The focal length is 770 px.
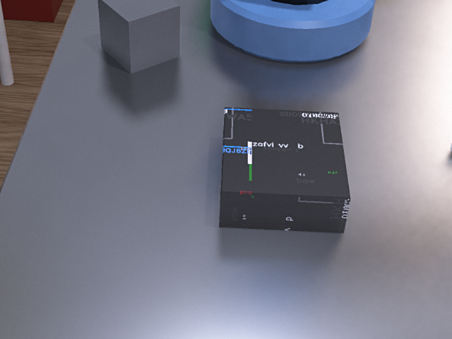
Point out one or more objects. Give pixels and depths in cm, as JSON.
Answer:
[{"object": "block", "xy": [140, 32], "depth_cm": 54.1}]

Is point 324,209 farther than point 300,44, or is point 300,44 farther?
point 300,44

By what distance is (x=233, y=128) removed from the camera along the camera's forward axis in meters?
0.468

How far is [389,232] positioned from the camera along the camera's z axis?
1.467ft

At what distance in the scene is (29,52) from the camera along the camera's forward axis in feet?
6.097

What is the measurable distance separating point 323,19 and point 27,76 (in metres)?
1.338

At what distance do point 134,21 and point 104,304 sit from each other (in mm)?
218

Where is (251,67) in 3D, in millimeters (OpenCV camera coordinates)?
(19, -75, 570)

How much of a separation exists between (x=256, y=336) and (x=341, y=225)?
3.51 inches

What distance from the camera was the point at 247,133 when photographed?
0.465m

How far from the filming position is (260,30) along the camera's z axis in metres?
0.563

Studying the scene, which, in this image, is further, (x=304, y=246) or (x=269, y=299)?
(x=304, y=246)

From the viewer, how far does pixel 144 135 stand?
1.656 ft

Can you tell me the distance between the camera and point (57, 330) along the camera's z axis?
0.385 m

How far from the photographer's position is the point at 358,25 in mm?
576

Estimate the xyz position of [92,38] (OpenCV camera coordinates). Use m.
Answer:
(-0.102, -0.100, 0.591)

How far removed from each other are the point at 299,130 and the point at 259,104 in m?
0.073

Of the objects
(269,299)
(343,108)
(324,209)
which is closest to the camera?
(269,299)
